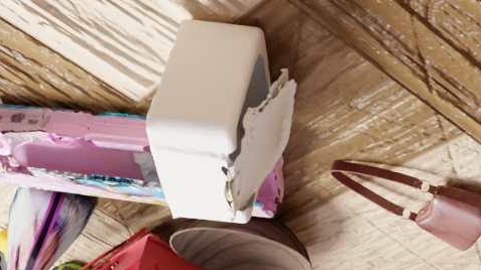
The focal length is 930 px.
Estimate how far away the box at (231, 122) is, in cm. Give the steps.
Edges: (221, 22), (221, 222)
Actual size ≈ 12.7 cm
Size in the image = 222 - 22 = 200 px
Distance = focal length * actual size / size in the image = 930 * 12.7 / 200 = 59.1 cm
